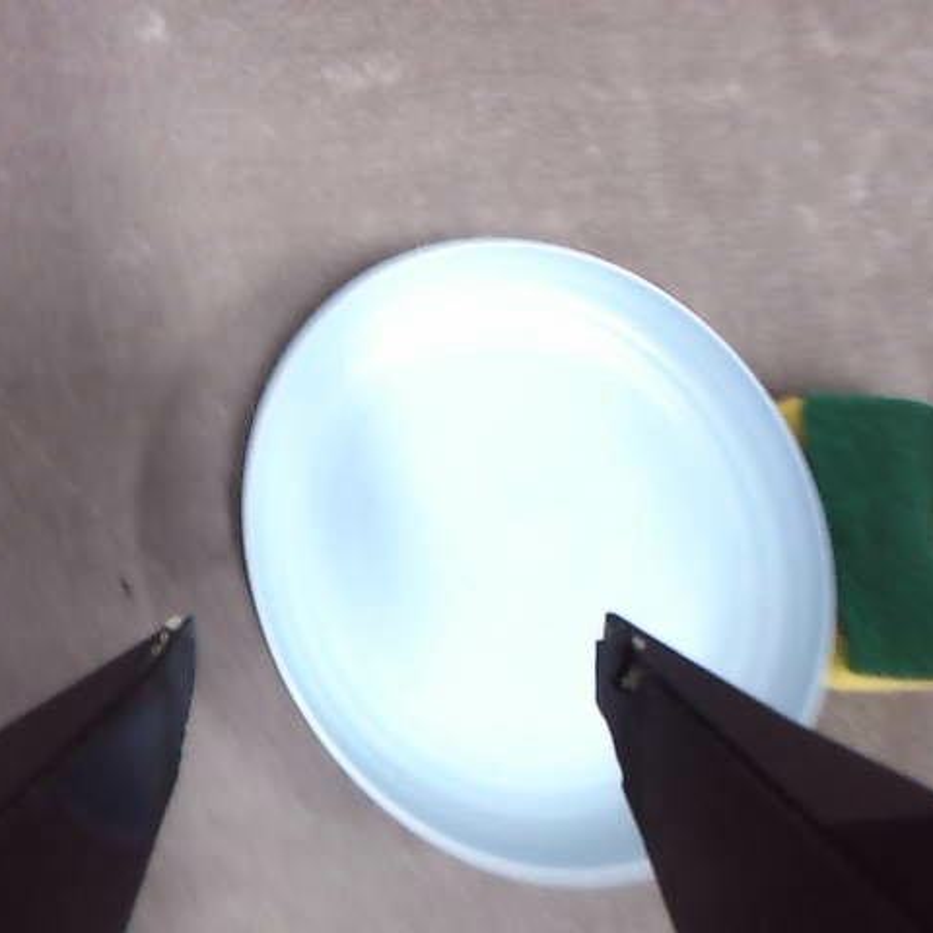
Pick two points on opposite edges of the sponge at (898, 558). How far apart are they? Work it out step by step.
Real size ≈ 10.6 cm
Edge pixels: (869, 396), (921, 687)
Size in pixels = √((921 − 869)² + (687 − 396)²) = 296 px
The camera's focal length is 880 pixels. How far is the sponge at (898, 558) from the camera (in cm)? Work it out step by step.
Distance from the camera = focal length × real size ÷ size in pixels = 880 × 10.6 ÷ 296 = 31.5 cm
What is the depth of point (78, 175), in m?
0.30
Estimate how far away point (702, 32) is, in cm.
41.3
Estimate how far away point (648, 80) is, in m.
0.39
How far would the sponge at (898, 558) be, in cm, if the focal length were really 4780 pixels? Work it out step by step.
Distance from the camera = focal length × real size ÷ size in pixels = 4780 × 10.6 ÷ 296 = 171.2 cm
